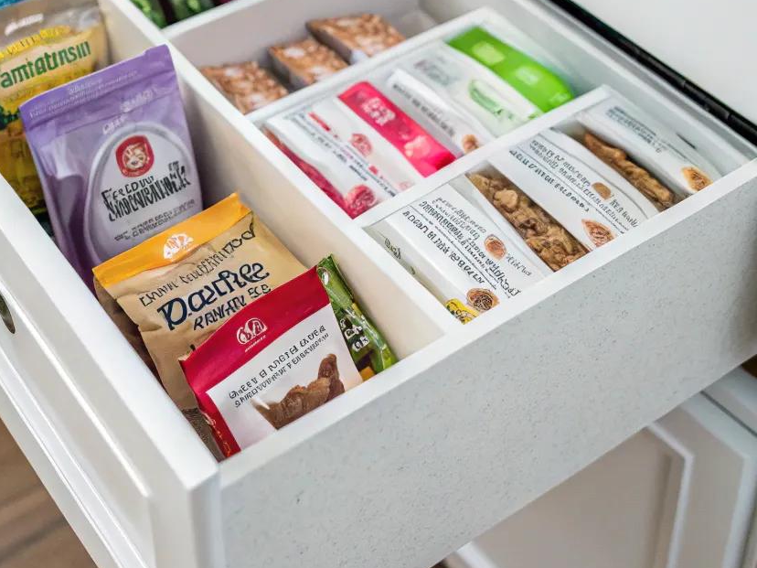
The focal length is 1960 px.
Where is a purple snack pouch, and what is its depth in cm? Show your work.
Position in the image: (114, 156)
Edges: (89, 285), (132, 58)
Size in the image = sqrt((132 - 89)^2 + (285 - 58)^2) = 231 px
Actual size: about 15.0 cm
Depth = focal length * actual size / size in the image = 1960 * 15.0 / 231 = 127.3 cm
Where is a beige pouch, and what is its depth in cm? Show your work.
Position in the image: (196, 284)
Edges: (125, 332), (263, 225)
Size in the image = sqrt((263 - 125)^2 + (332 - 225)^2) = 175 px
Actual size: about 10.6 cm
Depth = focal length * actual size / size in the image = 1960 * 10.6 / 175 = 118.7 cm
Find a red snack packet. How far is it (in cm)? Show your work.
Position in the image: (271, 364)
Edges: (208, 422), (332, 309)
Size in the image = sqrt((332 - 208)^2 + (422 - 309)^2) = 168 px
Actual size: about 9.7 cm
Depth = focal length * actual size / size in the image = 1960 * 9.7 / 168 = 113.2 cm
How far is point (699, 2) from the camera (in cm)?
126.0
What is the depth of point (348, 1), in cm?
146.1
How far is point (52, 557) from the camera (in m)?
1.824
